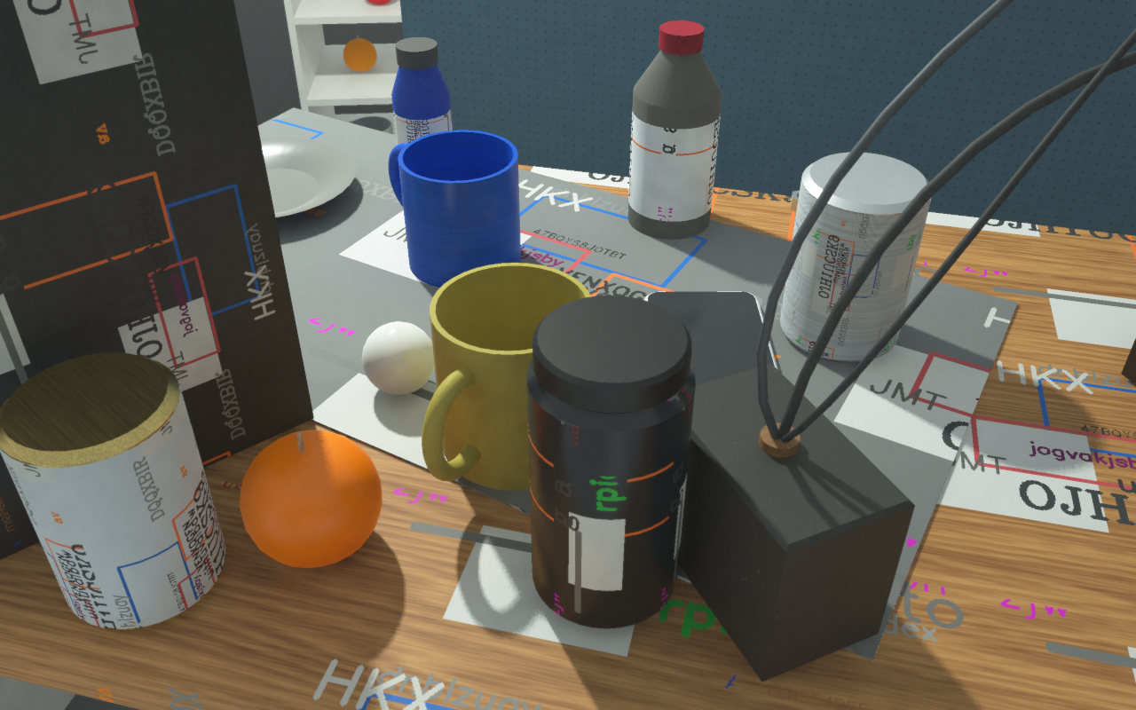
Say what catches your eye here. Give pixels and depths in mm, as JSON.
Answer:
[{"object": "bottle", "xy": [674, 138], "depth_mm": 705}, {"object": "ball", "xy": [398, 358], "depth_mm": 579}]

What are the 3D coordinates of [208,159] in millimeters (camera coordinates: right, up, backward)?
(-166, 90, -473)

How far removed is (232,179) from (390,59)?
6.010ft

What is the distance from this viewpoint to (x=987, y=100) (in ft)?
3.343

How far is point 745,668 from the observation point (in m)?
0.456

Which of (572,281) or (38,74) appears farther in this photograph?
(572,281)

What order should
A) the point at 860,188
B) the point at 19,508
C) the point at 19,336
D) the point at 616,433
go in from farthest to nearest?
1. the point at 860,188
2. the point at 19,508
3. the point at 19,336
4. the point at 616,433

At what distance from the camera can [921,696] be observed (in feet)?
1.458

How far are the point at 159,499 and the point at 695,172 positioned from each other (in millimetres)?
434

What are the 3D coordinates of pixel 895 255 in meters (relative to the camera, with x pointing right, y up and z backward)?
(0.187, 0.057, -0.585)

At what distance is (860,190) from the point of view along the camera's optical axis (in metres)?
0.581

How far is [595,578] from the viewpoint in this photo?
0.444m

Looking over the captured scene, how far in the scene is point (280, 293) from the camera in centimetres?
53.4

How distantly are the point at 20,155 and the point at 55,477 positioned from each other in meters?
0.133

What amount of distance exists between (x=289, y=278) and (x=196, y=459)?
10.63 inches

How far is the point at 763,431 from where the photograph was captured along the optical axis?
1.453ft

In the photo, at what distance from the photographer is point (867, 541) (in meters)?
0.417

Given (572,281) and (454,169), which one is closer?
(572,281)
